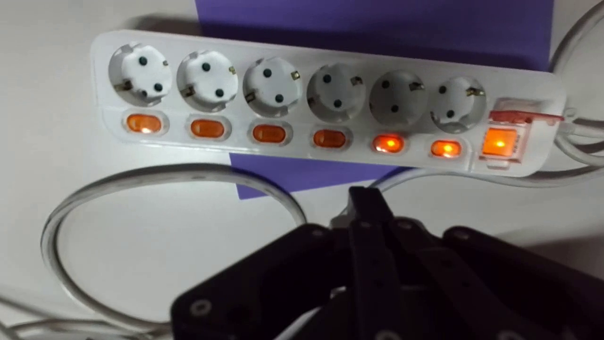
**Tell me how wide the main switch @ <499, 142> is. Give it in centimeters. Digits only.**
2.4

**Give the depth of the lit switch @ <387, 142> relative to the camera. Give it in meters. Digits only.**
0.242

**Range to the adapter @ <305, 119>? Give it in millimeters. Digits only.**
236

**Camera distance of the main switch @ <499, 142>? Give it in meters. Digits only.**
0.246

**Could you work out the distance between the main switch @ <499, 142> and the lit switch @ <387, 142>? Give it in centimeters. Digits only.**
8.1

